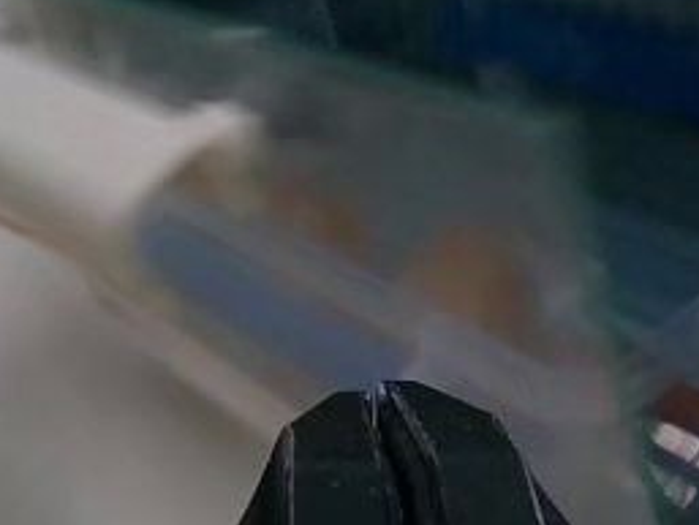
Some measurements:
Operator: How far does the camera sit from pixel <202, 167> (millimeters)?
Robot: Somewhere near 193 mm.
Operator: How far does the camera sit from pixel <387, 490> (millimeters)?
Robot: Somewhere near 75 mm.
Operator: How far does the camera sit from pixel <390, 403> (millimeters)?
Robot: Somewhere near 85 mm.
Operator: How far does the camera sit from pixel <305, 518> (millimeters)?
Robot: Somewhere near 70 mm.
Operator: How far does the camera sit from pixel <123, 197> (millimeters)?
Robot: Somewhere near 184 mm.
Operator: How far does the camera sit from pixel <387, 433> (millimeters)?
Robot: Somewhere near 82 mm.
